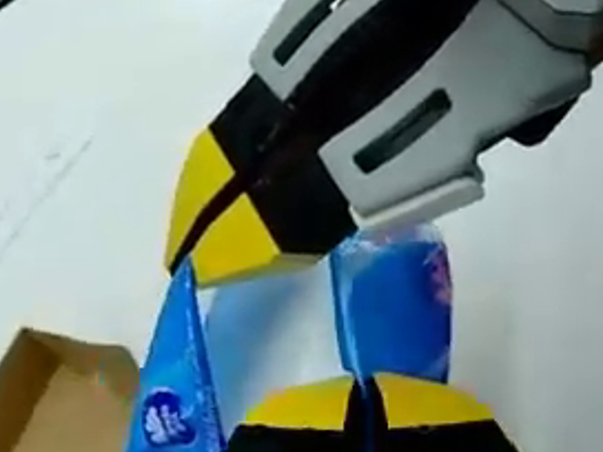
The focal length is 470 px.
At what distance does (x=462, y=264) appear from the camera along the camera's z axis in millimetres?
346

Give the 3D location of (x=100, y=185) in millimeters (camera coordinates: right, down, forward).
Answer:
(-202, -36, 438)

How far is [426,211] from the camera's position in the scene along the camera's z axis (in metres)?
0.104

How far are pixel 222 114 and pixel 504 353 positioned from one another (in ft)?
0.862

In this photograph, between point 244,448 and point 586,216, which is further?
point 586,216

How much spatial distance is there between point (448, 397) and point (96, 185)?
1.394 ft

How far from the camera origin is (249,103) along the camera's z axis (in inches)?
5.01

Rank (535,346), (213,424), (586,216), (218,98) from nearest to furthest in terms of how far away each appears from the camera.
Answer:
(213,424), (535,346), (586,216), (218,98)

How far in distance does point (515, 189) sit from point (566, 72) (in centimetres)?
33.5

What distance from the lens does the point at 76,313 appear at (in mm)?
352

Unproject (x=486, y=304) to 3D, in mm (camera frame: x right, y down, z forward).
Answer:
(134, 60, 323)

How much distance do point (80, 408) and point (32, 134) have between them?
0.382 meters

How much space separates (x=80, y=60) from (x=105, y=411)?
20.78 inches

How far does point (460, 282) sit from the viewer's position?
13.27 inches

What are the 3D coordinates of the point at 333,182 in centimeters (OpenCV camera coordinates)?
(0.8, -1.0, 11.3)

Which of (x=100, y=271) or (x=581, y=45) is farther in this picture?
(x=100, y=271)

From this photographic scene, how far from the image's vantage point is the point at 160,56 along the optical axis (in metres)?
0.576

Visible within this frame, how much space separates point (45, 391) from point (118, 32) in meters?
0.547

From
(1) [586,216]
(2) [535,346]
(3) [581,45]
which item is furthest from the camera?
(1) [586,216]

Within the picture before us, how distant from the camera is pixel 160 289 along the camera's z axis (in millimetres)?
361

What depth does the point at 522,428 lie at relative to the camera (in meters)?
0.263

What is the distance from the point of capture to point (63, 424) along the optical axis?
0.264 meters
